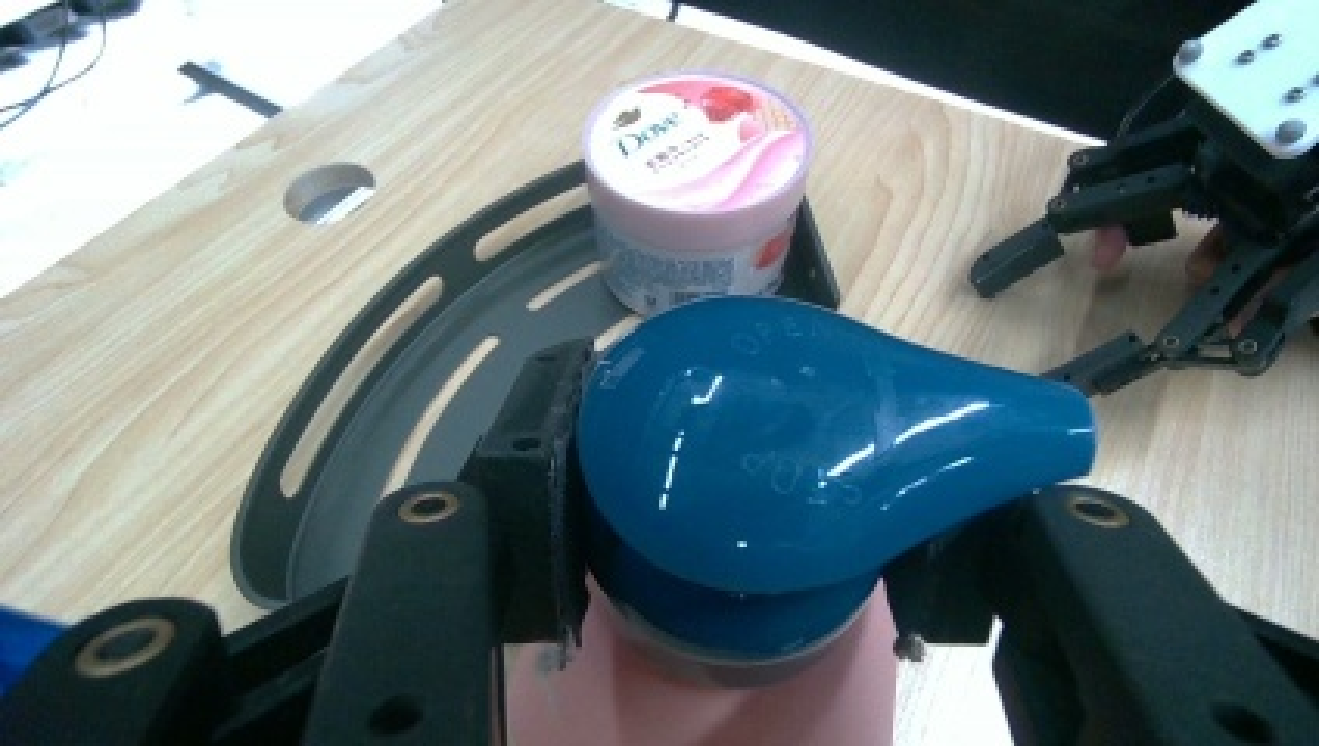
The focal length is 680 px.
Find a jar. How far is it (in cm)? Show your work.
Position in the image: (701, 194)
Endpoints: (593, 204), (808, 170)
Size in the image = √((808 − 593)² + (204 − 170)²) = 218 px
Actual size ≈ 8.8 cm
Distance from the camera = focal length × actual size / size in the image = 680 × 8.8 / 218 = 27.4 cm
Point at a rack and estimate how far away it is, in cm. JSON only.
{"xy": [334, 467], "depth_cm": 27.4}
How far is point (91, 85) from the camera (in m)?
1.492
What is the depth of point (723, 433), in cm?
7.5
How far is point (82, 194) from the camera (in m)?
1.283
